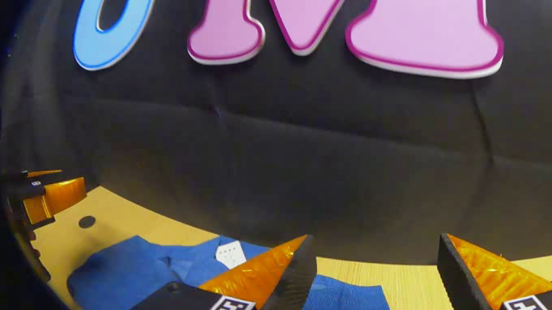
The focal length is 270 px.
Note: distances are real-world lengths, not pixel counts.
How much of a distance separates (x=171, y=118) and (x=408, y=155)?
13.56 inches

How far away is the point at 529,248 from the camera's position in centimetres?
24.9

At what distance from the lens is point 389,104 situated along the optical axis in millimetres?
245

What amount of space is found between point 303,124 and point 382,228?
19.9cm

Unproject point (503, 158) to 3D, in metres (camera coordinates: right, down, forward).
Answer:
(0.258, 0.008, 0.212)

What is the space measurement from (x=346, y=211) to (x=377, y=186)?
66 mm

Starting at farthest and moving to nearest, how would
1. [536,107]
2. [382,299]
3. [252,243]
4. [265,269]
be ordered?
[252,243] → [382,299] → [536,107] → [265,269]

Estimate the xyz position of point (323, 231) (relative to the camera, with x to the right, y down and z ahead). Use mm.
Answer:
(65, 133, 372)

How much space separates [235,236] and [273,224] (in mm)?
106

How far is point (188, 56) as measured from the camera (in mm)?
321

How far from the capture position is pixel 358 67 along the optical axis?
240 mm

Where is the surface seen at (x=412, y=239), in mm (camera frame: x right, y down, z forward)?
(189, 148, 322)

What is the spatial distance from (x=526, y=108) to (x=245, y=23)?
34.6 centimetres

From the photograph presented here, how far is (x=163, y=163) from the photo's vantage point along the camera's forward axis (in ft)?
1.443

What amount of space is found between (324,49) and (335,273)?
36.4 cm

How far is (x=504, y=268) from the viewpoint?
0.068 meters

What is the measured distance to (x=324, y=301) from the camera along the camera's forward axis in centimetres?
30.2

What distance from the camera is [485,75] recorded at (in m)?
0.185

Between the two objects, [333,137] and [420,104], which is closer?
[420,104]

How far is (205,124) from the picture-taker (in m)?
0.358

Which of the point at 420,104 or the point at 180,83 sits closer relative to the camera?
the point at 420,104

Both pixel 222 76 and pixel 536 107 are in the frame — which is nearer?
pixel 536 107

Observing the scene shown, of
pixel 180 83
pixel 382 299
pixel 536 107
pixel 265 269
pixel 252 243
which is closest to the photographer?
pixel 265 269
